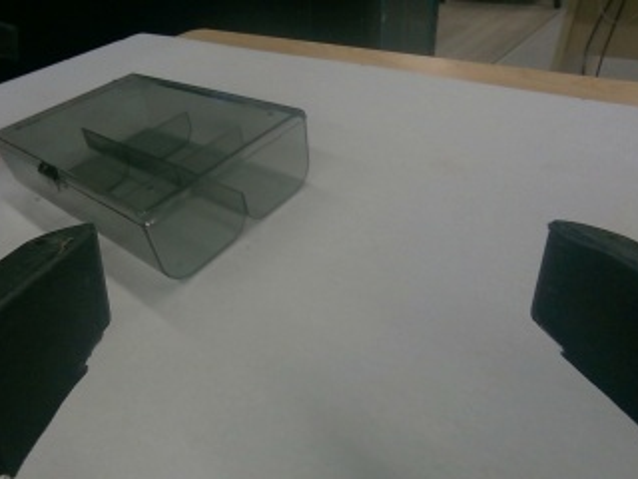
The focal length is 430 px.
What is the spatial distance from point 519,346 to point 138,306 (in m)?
0.18

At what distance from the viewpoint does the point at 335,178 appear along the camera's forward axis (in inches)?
11.51

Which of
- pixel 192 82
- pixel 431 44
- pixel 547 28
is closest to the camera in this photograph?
pixel 192 82

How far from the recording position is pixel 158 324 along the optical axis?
0.21m

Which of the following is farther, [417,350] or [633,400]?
[417,350]

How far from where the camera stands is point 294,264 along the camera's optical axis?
0.23 m

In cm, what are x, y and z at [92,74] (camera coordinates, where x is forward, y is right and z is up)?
(51.3, -27.9, 20.3)

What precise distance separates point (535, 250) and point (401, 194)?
3.22 inches

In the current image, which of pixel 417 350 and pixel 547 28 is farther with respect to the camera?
pixel 547 28

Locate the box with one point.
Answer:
[156,158]

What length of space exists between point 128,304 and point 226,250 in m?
0.06

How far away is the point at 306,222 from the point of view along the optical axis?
25.9cm

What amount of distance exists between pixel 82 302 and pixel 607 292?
9.0 centimetres

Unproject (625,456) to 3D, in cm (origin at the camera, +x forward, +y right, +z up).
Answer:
(14.9, 10.0, -7.1)

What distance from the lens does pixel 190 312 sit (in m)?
0.21

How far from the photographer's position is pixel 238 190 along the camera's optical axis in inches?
9.25

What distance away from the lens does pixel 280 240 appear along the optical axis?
249 mm

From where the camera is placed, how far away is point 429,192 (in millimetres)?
272
